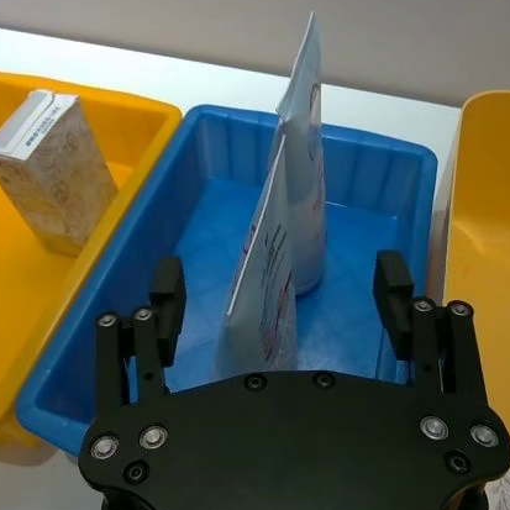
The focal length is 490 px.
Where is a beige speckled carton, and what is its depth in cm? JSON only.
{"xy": [45, 158], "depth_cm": 29.2}
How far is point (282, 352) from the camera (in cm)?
19.9
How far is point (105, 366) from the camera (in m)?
0.142
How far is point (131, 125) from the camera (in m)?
0.378
